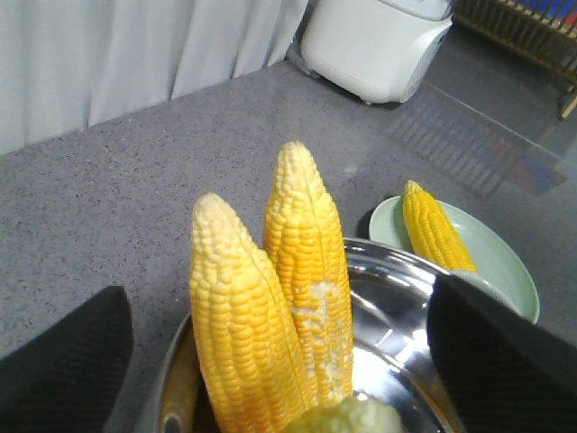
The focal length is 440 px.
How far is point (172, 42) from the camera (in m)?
0.553
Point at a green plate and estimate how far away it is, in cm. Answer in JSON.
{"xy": [498, 262], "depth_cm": 54.2}
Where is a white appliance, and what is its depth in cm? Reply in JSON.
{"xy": [375, 47], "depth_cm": 69.9}
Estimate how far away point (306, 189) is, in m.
0.215
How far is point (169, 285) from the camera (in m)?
0.394
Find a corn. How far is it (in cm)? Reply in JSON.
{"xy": [253, 370], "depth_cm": 19.0}
